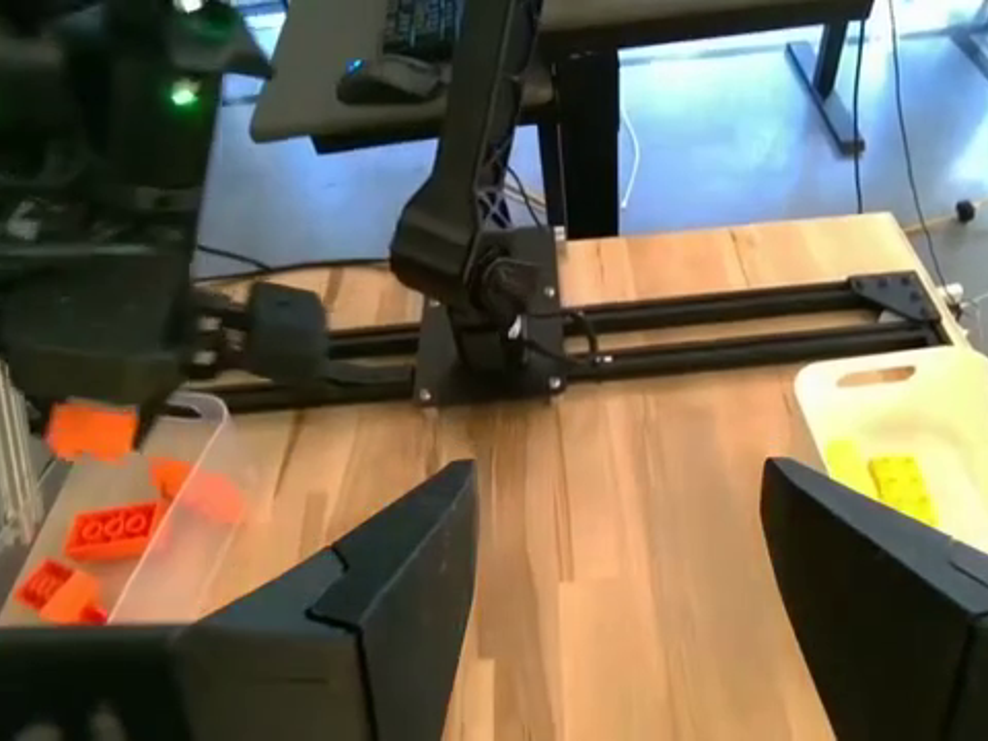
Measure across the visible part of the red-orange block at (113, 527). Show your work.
Physical size ≈ 3.6 cm
Endpoints: (111, 509), (118, 558)
Apparent size = √((118 - 111)² + (558 - 509)²) = 49 px
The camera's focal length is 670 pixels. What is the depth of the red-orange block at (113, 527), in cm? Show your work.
Distance = focal length × physical size / apparent size = 670 × 3.6 / 49 = 49.2 cm
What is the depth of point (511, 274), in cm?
48.1
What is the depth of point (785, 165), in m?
2.165
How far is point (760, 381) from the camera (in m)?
0.561
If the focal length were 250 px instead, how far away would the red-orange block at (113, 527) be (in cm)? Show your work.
Distance = focal length × physical size / apparent size = 250 × 3.6 / 49 = 18.4 cm
